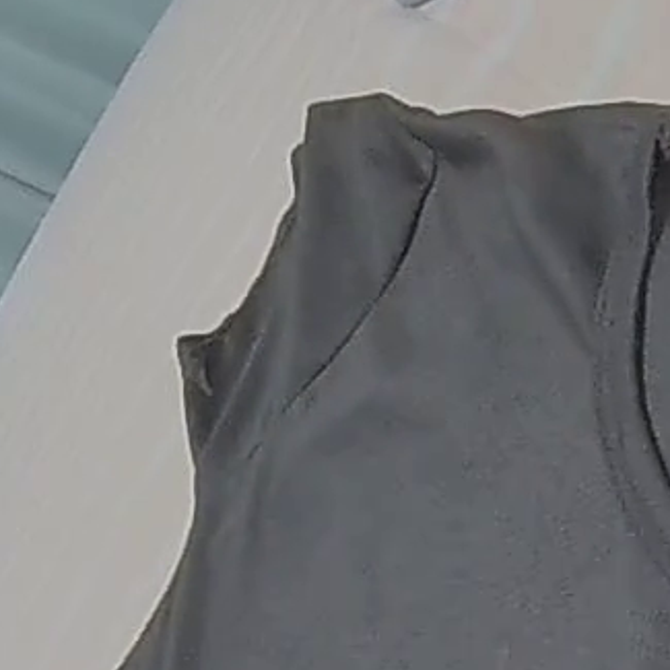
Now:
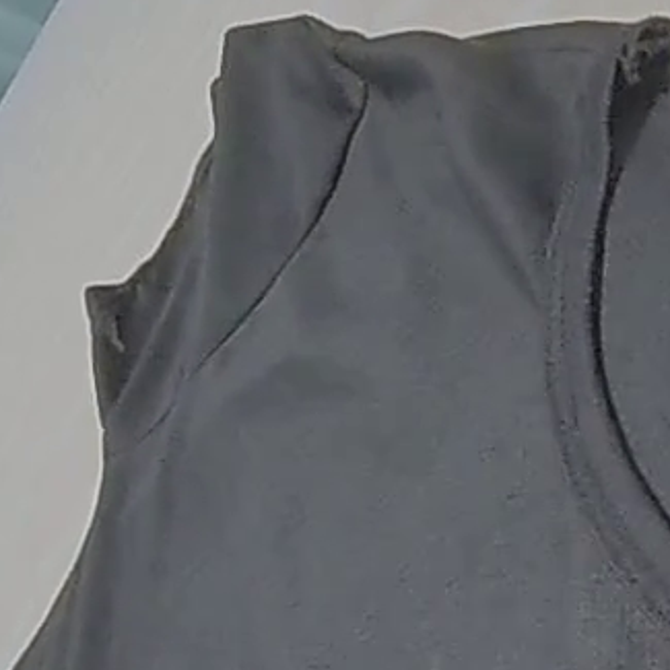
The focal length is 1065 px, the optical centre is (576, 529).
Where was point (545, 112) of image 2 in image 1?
[595, 182]
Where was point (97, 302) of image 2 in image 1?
[188, 350]
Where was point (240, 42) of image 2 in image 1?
[321, 116]
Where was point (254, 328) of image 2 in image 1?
[336, 373]
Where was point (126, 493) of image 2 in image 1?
[217, 522]
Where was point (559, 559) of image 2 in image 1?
[607, 563]
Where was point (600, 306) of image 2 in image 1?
[642, 349]
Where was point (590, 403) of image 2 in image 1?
[634, 431]
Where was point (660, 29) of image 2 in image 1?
out of view
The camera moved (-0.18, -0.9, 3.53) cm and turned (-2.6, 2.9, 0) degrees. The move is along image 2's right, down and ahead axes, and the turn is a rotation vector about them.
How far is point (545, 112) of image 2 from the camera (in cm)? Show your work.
Match in image 1: (595, 182)
Lens distortion: too large to triangulate
Depth: about 23.8 cm
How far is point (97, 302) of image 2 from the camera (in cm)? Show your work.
Match in image 1: (188, 350)
Lens distortion: too large to triangulate
Depth: about 39.6 cm
